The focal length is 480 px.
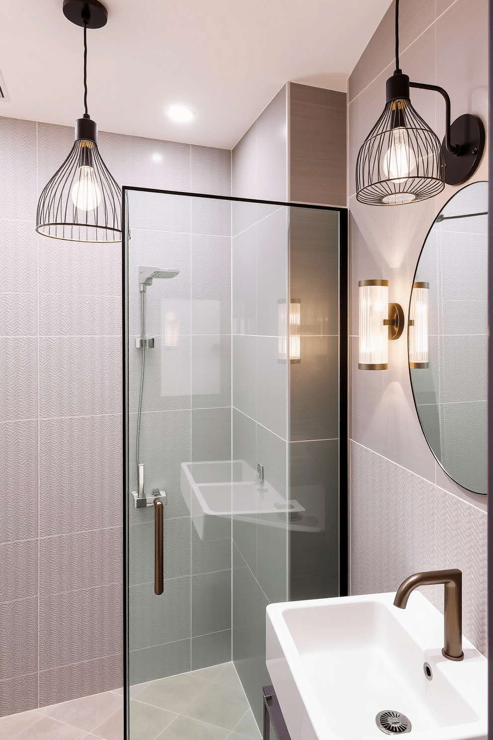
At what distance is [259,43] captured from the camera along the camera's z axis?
5.16 feet

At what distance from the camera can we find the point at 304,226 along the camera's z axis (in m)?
1.71

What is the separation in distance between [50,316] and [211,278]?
98 centimetres

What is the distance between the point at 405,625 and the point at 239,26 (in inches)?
72.3

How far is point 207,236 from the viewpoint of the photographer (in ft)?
5.11

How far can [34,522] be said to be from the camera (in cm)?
217

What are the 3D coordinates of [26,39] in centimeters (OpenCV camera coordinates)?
(-71, -107, 155)

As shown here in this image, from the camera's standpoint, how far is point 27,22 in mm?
1460

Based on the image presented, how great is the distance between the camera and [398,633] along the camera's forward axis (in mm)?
1317

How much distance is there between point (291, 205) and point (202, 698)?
1.69m

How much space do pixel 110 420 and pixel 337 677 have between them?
144cm

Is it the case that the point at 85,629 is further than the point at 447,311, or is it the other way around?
the point at 85,629

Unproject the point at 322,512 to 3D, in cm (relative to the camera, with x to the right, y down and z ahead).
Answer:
(29, 54, 180)

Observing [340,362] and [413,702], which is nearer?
[413,702]

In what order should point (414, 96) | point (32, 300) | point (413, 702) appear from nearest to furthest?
1. point (413, 702)
2. point (414, 96)
3. point (32, 300)

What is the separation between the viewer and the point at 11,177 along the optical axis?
82.4 inches

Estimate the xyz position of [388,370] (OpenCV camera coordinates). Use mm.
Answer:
(463, 1, 1559)

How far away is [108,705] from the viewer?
87.3 inches

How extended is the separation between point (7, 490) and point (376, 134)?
201 centimetres

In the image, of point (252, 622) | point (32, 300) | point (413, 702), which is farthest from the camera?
point (32, 300)

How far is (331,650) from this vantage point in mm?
1381

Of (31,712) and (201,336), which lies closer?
(201,336)

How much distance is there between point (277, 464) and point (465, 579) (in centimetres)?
69
